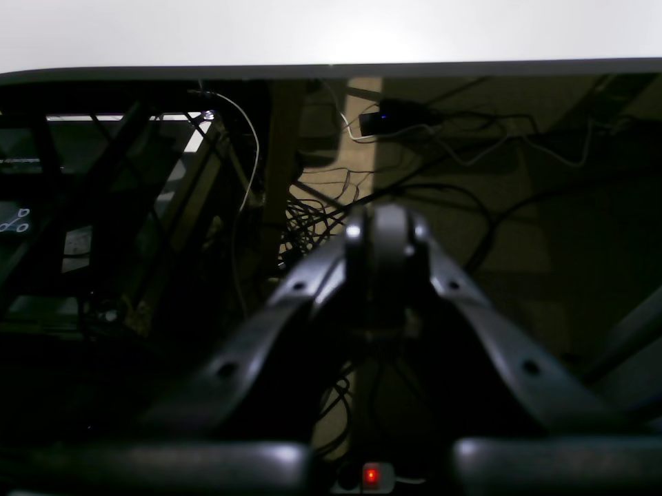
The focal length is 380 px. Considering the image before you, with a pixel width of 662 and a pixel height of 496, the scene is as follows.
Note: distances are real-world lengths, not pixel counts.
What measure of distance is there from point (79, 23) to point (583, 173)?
122.9cm

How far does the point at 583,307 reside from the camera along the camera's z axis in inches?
32.76

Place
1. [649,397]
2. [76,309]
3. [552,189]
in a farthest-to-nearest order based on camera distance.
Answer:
1. [552,189]
2. [76,309]
3. [649,397]

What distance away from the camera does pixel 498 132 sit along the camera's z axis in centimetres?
121.1

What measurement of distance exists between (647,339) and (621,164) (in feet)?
3.872

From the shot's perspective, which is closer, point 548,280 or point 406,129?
point 548,280

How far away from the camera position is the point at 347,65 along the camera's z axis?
0.180 m

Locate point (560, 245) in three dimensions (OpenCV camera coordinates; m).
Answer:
(0.619, -0.007, 0.934)

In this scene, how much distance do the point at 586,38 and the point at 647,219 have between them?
107.0 centimetres

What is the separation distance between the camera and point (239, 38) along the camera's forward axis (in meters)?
0.206

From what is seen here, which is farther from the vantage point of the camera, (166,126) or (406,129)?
(406,129)

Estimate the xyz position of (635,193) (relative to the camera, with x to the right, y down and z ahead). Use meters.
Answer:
(0.885, -0.159, 0.979)

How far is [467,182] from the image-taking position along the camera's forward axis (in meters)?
1.116

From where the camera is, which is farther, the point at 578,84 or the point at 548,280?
the point at 578,84

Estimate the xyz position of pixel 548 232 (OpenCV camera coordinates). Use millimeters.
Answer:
(602, -44, 966)

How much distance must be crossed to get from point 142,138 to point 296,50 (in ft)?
2.677

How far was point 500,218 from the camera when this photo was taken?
3.354 ft

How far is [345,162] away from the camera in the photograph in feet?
4.125

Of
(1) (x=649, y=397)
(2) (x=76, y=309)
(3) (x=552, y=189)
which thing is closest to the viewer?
(1) (x=649, y=397)

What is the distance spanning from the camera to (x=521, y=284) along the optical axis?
89.8cm

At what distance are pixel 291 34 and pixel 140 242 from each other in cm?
64.1

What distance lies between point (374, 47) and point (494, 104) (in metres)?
1.317

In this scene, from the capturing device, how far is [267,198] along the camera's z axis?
957 mm
